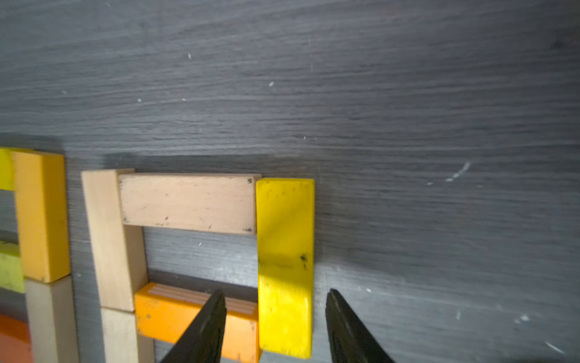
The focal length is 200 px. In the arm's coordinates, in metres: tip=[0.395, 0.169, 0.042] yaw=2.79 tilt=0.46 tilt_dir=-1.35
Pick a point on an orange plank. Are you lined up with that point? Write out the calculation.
Orange plank: pixel (168, 306)
Going straight down, the gripper lands at: (286, 287)
Offset right in the picture ≈ -0.077 m
Offset up in the picture ≈ -0.025 m
Picture right, in the arm's axes = (cos(yaw), sin(yaw)) = (cos(2.79), sin(2.79)) = (-0.939, 0.344)
Picture up, in the arm's axes = (-sin(yaw), cos(yaw)) = (-0.344, -0.939)
Move = offset right * picture right + offset up * picture up = -0.077 * (-0.939, 0.344) + (-0.025) * (-0.344, -0.939) = (0.081, -0.003) m
New position = tip + move = (0.395, 0.169) + (0.081, -0.003) = (0.476, 0.166) m
Length of the move = sqrt(0.081^2 + (-0.003)^2) = 0.081 m
Lined up (within 0.02 m)? 0.081 >= 0.02, so no
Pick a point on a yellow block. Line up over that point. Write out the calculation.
Yellow block: pixel (285, 197)
Going straight down, the gripper lands at: (286, 287)
Offset right in the picture ≈ -0.001 m
Offset up in the picture ≈ 0.044 m
Picture right, in the arm's axes = (cos(yaw), sin(yaw)) = (cos(2.79), sin(2.79)) = (-0.939, 0.344)
Picture up, in the arm's axes = (-sin(yaw), cos(yaw)) = (-0.344, -0.939)
Move = offset right * picture right + offset up * picture up = -0.001 * (-0.939, 0.344) + 0.044 * (-0.344, -0.939) = (-0.014, -0.042) m
New position = tip + move = (0.395, 0.169) + (-0.014, -0.042) = (0.381, 0.127) m
Length of the move = sqrt((-0.014)^2 + (-0.042)^2) = 0.044 m
Lined up to begin with (within 0.02 m)? 0.044 >= 0.02, so no
